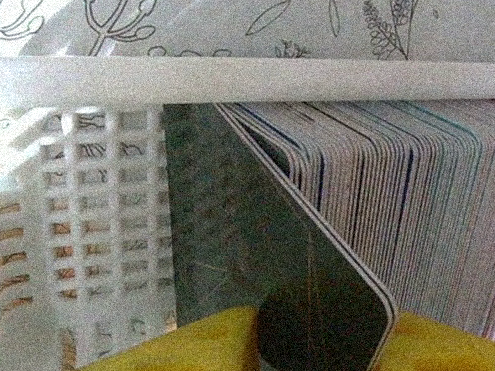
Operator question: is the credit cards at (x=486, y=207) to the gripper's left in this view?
no
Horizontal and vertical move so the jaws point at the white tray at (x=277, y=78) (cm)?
0.6 to the left, 4.6 up
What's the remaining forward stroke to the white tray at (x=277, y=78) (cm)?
1.4
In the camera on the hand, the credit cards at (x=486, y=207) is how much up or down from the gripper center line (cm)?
1.8 up
